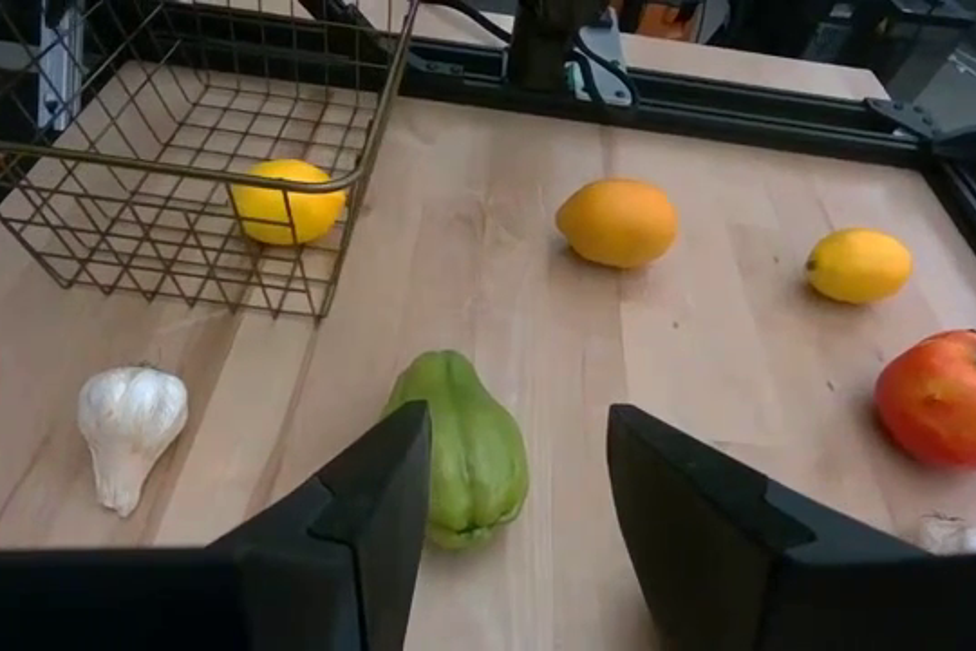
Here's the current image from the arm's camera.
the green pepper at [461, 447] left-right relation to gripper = left
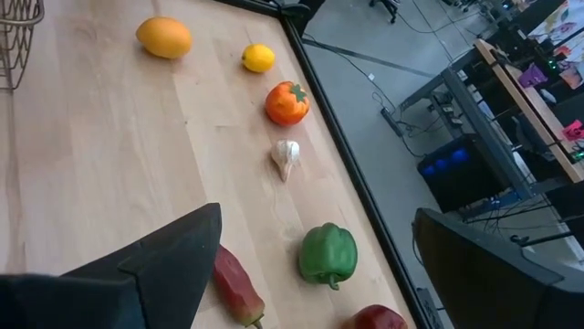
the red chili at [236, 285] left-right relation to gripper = left
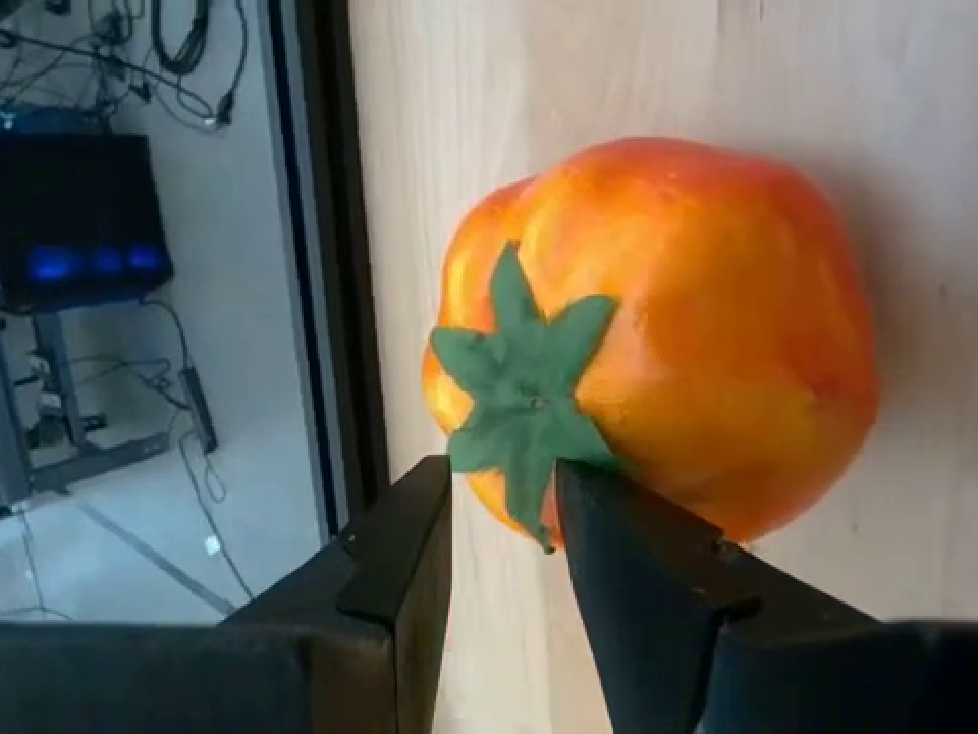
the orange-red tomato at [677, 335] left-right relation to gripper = right
